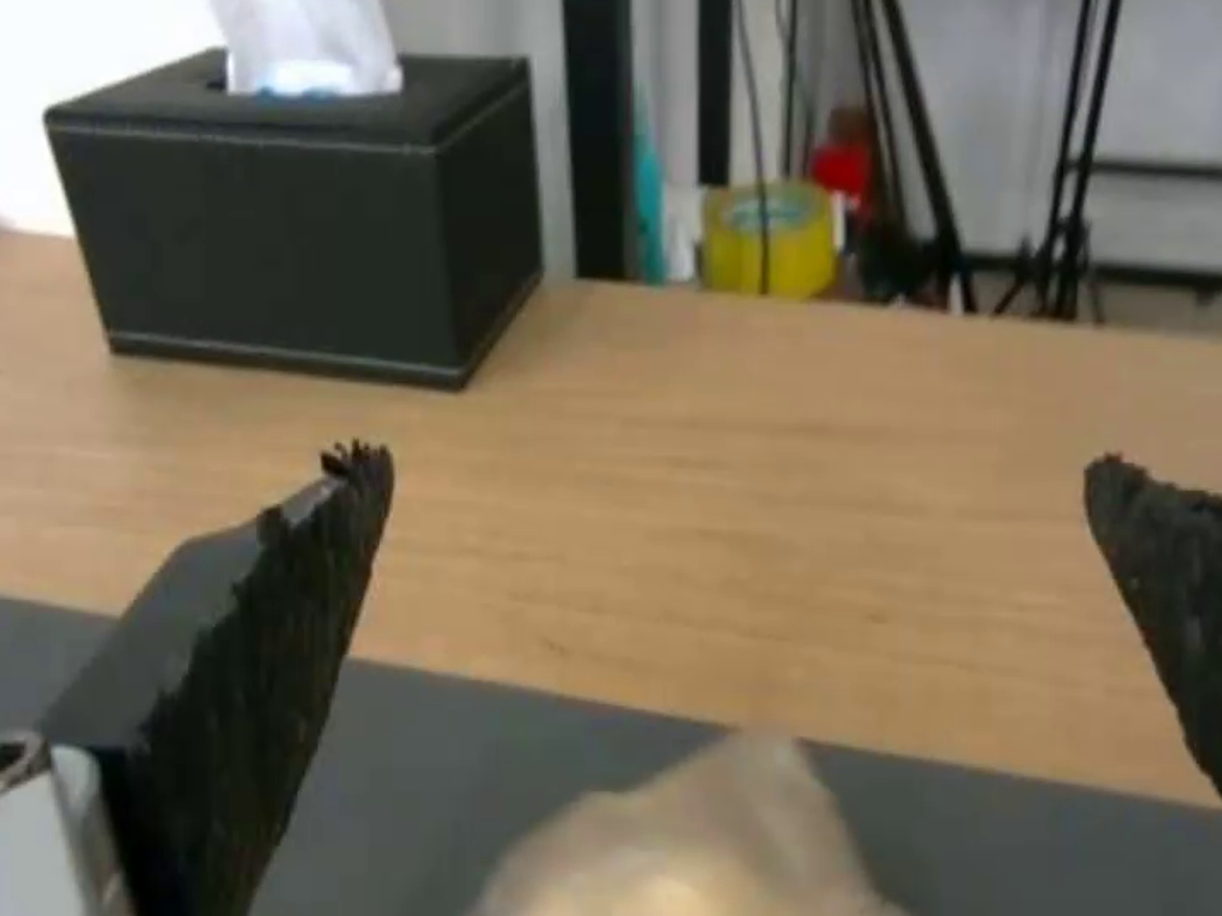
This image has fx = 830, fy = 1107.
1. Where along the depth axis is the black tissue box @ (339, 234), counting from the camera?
approx. 0.379 m
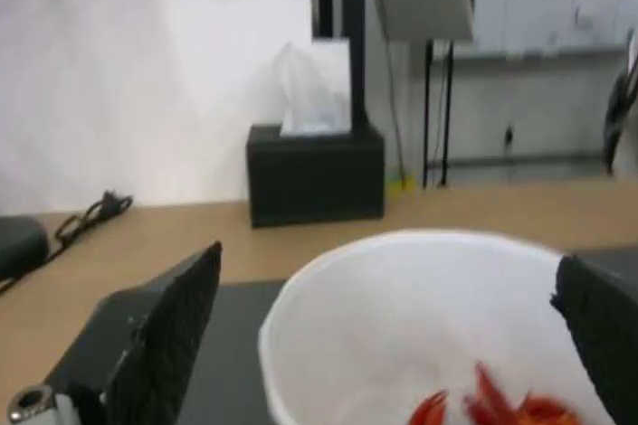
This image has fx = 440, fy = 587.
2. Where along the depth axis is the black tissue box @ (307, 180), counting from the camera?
approx. 0.648 m
